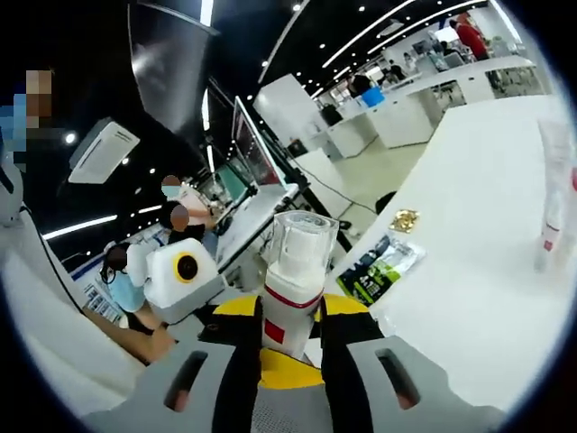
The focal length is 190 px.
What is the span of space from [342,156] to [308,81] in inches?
105.45

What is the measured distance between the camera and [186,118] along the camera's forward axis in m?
0.52

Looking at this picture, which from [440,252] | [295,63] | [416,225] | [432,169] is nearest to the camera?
[440,252]

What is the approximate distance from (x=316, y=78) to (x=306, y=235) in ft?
19.62

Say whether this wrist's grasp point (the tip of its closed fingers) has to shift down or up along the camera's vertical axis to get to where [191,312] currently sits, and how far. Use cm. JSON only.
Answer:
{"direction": "down", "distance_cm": 3.2}

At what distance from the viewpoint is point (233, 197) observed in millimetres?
1324

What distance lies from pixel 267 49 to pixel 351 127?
224.6cm

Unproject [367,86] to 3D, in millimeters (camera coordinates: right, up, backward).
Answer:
(1785, 2920, -3432)

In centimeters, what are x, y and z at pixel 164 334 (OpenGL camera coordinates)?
(-12.7, -12.3, -13.2)

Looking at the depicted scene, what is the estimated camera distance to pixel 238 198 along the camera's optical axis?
1.35 meters

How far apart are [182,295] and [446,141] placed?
77.3 centimetres

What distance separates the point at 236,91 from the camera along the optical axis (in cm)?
361.4

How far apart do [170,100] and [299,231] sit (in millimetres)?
641

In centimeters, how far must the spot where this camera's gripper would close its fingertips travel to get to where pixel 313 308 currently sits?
3.6

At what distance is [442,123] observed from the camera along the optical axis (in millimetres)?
564

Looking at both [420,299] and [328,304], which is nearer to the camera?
[328,304]

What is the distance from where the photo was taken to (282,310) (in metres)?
0.09

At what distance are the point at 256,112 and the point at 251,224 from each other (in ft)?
17.18

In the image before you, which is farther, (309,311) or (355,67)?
(355,67)

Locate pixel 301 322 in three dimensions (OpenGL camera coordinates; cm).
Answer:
(0.6, -6.0, -9.3)

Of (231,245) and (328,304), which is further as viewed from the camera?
(231,245)

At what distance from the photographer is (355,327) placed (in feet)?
0.23

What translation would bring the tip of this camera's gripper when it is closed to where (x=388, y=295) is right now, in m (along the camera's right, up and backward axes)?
(0.150, -0.081, -0.135)

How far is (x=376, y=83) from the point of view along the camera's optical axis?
4.25 m

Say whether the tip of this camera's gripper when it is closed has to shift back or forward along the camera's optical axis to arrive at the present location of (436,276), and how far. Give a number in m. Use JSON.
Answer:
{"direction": "forward", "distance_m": 0.091}

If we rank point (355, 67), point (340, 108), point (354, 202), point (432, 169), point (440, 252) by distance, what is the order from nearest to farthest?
point (440, 252)
point (432, 169)
point (354, 202)
point (340, 108)
point (355, 67)

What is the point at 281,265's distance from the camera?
0.09 metres
